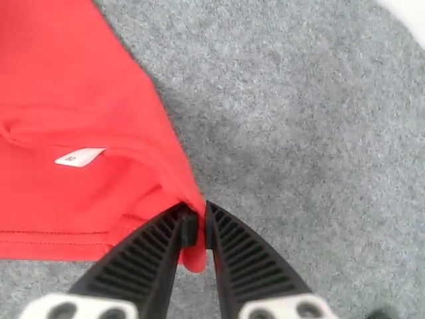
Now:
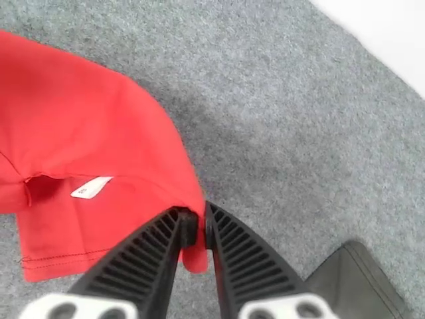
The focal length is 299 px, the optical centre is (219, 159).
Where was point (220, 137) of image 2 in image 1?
[201, 175]
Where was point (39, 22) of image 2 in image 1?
out of view
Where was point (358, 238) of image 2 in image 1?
[387, 306]
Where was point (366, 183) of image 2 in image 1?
[405, 234]
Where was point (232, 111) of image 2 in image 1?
[220, 136]
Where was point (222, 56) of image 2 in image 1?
[209, 53]
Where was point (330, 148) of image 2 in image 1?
[359, 187]
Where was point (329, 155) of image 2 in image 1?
[357, 196]
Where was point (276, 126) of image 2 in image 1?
[285, 157]
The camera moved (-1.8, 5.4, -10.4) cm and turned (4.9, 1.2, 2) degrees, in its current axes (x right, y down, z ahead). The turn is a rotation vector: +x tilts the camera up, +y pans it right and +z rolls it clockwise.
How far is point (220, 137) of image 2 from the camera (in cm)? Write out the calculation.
Same point in image 1: (201, 175)
Lens distortion: small
With the camera's turn undone = (201, 175) rotated by (-4.9, -1.2, -2) degrees = (196, 202)
Shift in y = 202 − 137 = 65 px
Pixels from centre = 202 − 159 = 43 px
Depth = (focal length × move down − pixels from centre × move ahead) ÷ shift = (299 × 5.4 − 43 × (-10.4)) ÷ 65 = (1614.6 − (-447.2)) ÷ 65 = 2061.8 ÷ 65 = 31.7 cm
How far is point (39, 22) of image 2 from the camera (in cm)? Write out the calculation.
Same point in image 1: out of view, so can't triangulate
Depth by eye ≈ 27.3 cm
